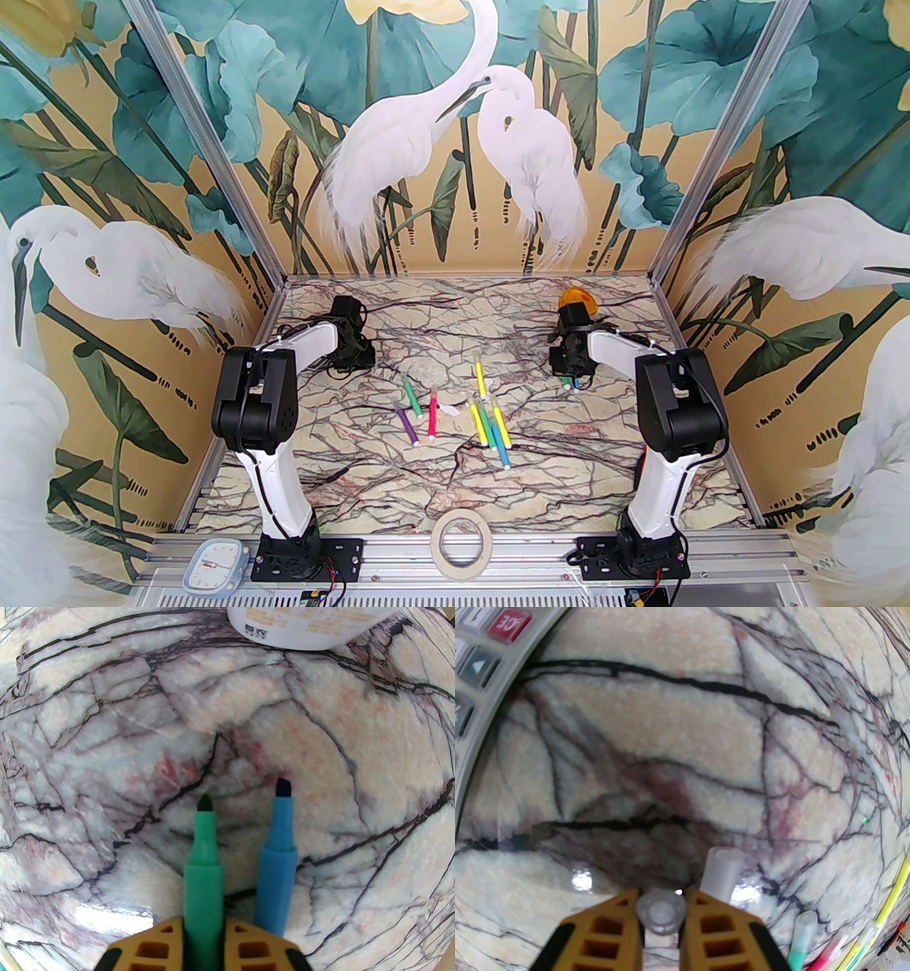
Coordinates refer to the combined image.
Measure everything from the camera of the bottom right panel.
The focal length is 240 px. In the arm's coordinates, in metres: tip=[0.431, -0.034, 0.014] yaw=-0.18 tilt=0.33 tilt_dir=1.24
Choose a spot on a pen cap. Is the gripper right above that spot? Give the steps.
Pen cap: at (660, 915)
Going straight down, the gripper lands at: (648, 884)
Offset right in the image ≈ 0.001 m
Offset up in the image ≈ 0.010 m (measured parallel to the ground, though from here the point appears below the landing spot)
Image right, in the arm's axes = (cos(yaw), sin(yaw)) = (cos(-0.18), sin(-0.18)) = (0.984, -0.179)
Image up, in the arm's axes = (-sin(yaw), cos(yaw)) = (0.179, 0.984)
Move = offset right × image right + offset up × image up = 0.001 × (0.984, -0.179) + 0.010 × (0.179, 0.984) = (0.003, 0.010) m
Goal = tip + move = (0.431, -0.034) + (0.003, 0.010) = (0.434, -0.024) m
Length of the move = √(0.003² + 0.010²) = 0.010 m
Lined up (within 0.02 m)? 0.010 < 0.02, so yes
